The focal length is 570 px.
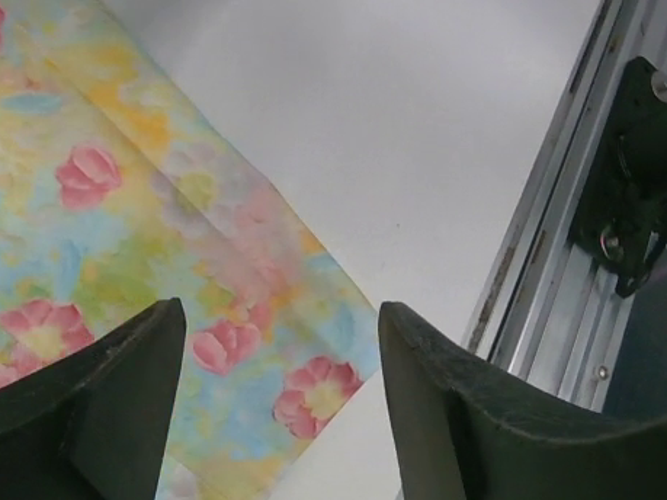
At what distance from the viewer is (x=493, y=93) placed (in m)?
0.436

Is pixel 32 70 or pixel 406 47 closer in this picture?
pixel 32 70

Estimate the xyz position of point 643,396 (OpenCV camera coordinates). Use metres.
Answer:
(0.239, 0.113, 0.450)

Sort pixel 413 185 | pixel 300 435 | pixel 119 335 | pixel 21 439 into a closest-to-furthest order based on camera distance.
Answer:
pixel 21 439 < pixel 119 335 < pixel 300 435 < pixel 413 185

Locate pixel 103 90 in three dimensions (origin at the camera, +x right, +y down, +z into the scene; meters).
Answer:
(-0.119, -0.083, 0.288)

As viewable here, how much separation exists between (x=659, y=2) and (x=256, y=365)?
1.742 ft

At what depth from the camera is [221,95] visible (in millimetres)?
333

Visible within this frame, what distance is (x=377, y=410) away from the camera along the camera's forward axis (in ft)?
1.124

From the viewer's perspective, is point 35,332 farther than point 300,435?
No

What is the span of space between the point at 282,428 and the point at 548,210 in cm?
27.0

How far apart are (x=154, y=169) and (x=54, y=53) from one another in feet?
0.252

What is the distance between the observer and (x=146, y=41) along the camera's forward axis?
316mm

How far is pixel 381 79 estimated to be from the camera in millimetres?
390

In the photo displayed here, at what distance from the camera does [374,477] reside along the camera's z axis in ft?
1.095

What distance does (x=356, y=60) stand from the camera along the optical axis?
38.3 centimetres

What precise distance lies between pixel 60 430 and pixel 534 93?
1.489ft

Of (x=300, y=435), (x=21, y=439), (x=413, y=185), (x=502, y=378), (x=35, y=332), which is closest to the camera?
(x=21, y=439)

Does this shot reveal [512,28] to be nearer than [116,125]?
No

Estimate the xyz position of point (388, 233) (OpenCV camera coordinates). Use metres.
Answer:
(0.035, -0.011, 0.369)

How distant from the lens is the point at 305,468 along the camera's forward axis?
316mm

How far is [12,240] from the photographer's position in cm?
25.4

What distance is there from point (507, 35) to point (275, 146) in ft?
0.762

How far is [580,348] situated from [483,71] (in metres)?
0.219
